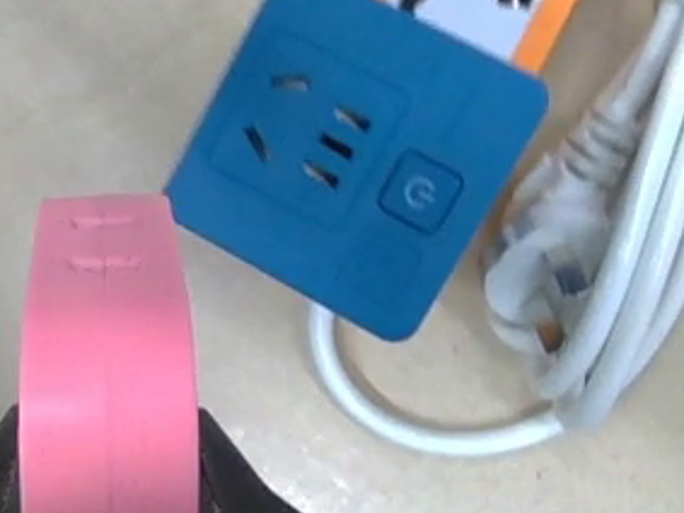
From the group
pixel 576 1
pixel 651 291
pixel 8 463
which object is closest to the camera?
pixel 8 463

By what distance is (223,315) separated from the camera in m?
0.311

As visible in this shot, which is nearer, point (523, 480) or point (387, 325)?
point (387, 325)

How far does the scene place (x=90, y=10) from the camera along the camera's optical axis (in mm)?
310

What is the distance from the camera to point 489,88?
0.211 m

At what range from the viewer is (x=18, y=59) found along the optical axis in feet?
1.029

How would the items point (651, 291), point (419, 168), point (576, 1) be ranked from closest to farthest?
point (419, 168), point (651, 291), point (576, 1)

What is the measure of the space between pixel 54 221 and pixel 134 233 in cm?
1.1

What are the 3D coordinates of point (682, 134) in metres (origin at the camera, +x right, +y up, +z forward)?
(0.075, 0.028, 0.258)

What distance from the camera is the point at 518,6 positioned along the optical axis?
0.266 meters

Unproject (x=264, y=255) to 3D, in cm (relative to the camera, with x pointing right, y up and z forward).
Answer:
(-1.6, 0.0, 21.7)

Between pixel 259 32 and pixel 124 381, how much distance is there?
0.131m

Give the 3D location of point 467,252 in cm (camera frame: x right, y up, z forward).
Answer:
(3.3, 0.1, 30.1)

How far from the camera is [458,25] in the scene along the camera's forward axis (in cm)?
26.8

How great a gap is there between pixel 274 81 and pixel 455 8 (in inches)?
2.83

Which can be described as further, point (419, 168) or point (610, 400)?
point (610, 400)

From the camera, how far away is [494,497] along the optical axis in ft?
1.004

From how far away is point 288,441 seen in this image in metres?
0.312

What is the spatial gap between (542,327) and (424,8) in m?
0.083

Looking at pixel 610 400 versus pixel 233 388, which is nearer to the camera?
pixel 610 400

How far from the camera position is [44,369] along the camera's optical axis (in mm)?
96

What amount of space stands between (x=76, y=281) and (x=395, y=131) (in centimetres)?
11.6

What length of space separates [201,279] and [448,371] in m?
0.075
